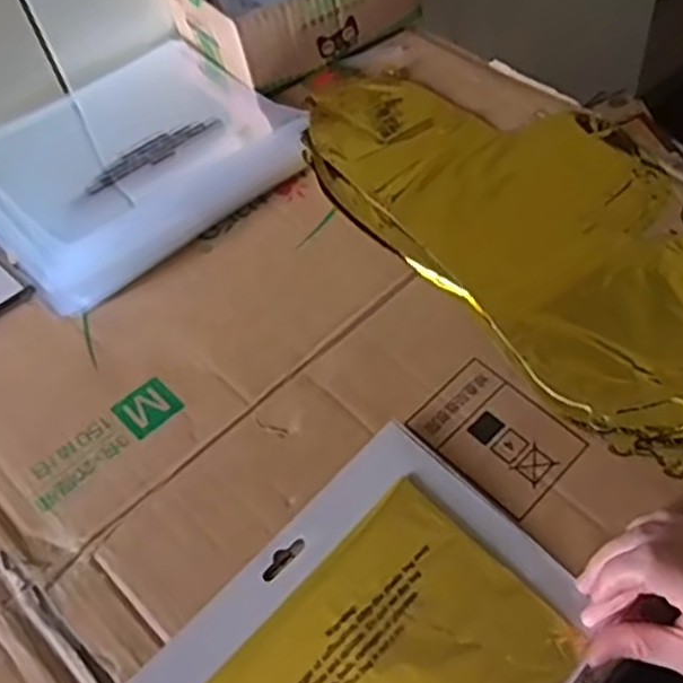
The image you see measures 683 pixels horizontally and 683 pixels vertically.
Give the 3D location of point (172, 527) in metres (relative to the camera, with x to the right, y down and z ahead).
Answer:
(-0.093, 0.104, 0.459)

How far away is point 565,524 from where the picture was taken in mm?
435

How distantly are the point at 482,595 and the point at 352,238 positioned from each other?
26.8 cm

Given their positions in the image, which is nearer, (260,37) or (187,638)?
(187,638)

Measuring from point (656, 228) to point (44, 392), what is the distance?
429 mm

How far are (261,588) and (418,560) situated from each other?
0.277 feet

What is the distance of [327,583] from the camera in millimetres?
422

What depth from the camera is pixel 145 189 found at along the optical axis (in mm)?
602

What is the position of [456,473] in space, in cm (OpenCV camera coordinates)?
(6.8, 7.7, 45.6)

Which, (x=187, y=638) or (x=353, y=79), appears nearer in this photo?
(x=187, y=638)

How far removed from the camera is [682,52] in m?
1.820

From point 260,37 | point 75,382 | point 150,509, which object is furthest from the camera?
point 260,37

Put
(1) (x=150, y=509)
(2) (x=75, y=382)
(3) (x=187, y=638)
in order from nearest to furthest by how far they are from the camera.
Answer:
(3) (x=187, y=638) < (1) (x=150, y=509) < (2) (x=75, y=382)

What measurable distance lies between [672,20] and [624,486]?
168.9 centimetres

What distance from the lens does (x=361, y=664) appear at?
40.0cm

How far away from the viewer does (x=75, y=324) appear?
0.559 m

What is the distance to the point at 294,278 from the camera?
1.836 ft

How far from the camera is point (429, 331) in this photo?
0.517 metres

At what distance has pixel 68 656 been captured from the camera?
1.411 ft

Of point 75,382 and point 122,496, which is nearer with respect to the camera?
point 122,496

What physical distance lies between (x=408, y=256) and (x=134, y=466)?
0.732 feet

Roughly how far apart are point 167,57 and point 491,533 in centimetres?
51.4

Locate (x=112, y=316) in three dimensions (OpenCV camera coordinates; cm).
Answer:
(-15.3, -1.7, 56.1)
